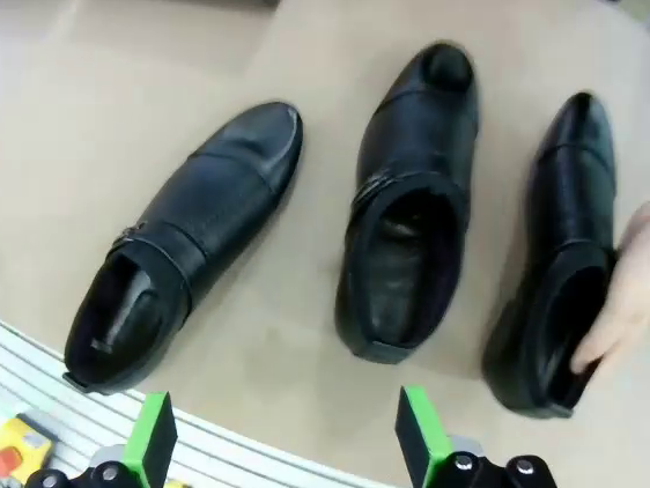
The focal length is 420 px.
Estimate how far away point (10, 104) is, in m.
0.367
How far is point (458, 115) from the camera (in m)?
0.283
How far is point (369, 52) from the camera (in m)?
0.336
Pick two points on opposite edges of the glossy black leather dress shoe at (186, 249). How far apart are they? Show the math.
Actual size ≈ 7.2 cm
Endpoints: (142, 215), (220, 275)
Size in the image = √((220 - 142)² + (275 - 215)²) = 98 px
